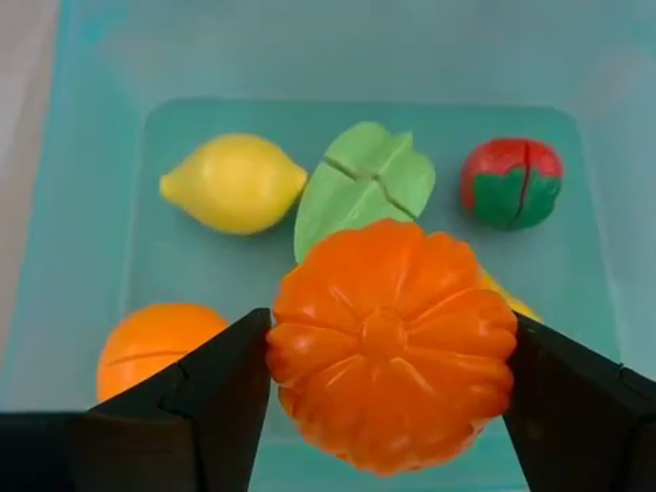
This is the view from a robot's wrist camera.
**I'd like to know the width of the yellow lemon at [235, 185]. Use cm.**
about 4.6 cm

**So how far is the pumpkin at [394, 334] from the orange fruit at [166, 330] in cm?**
about 10.5 cm

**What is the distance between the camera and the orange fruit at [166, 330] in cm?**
about 15.2 cm

